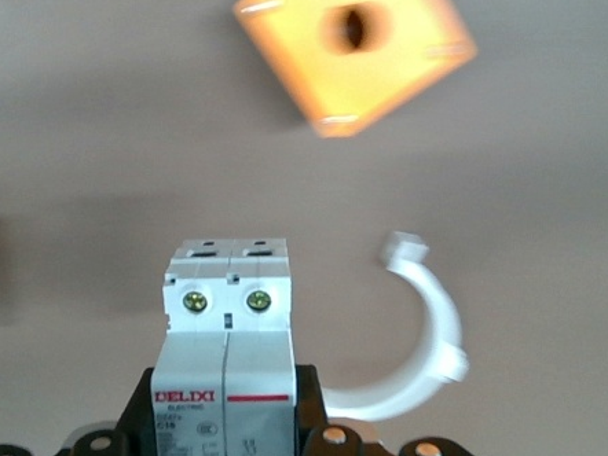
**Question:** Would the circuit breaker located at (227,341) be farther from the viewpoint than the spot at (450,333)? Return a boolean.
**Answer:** False

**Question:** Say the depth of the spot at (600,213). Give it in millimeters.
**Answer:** Approximately 347 mm

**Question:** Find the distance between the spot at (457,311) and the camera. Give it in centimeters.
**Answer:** Approximately 36.5 cm

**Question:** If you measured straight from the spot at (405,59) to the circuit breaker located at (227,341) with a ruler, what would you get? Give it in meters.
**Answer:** Approximately 0.159 m

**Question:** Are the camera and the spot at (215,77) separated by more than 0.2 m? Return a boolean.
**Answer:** True

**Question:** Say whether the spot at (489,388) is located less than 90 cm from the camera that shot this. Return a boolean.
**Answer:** True

